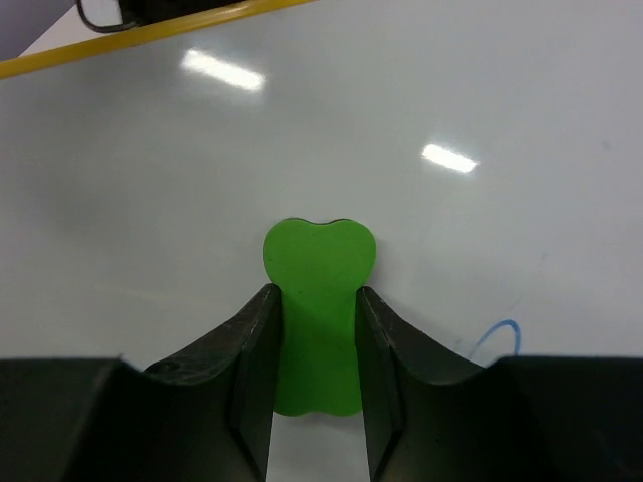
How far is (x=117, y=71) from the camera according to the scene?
149 mm

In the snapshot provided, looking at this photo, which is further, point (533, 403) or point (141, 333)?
point (141, 333)

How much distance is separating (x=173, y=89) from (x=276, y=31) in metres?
0.05

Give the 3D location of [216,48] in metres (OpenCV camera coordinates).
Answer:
(-0.040, -0.073, 0.151)

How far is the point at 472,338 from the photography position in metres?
0.17

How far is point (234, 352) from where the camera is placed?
0.267 ft

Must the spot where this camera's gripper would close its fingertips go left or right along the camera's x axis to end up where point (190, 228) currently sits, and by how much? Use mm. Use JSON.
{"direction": "left", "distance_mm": 46}

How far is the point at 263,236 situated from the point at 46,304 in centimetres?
9.4

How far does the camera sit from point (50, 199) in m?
0.15

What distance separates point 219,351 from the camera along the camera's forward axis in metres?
0.08

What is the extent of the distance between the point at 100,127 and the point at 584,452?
17.3 cm

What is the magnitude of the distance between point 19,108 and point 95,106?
0.03m

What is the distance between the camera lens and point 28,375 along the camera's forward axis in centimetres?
3.5

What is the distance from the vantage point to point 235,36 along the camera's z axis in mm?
152

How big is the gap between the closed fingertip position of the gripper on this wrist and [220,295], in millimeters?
36

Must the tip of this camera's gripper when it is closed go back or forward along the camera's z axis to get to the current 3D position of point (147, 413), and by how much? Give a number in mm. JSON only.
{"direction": "back", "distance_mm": 117}

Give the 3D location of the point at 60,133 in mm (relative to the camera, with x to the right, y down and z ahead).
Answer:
(-100, -41, 151)

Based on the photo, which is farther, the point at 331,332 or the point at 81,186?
the point at 81,186

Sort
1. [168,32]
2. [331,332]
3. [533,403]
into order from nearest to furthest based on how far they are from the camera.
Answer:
[533,403] → [331,332] → [168,32]

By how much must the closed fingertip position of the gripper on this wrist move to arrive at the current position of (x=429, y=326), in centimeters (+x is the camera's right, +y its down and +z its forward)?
(5.0, 1.9, 1.9)

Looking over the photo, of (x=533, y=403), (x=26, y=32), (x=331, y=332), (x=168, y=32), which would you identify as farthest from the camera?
(x=26, y=32)

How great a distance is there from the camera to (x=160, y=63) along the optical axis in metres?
0.15

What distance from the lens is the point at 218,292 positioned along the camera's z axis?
0.504 ft

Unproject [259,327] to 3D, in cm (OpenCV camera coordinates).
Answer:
(-1.5, 2.2, 10.1)

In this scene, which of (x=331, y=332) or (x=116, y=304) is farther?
(x=116, y=304)

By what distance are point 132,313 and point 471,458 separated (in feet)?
0.51
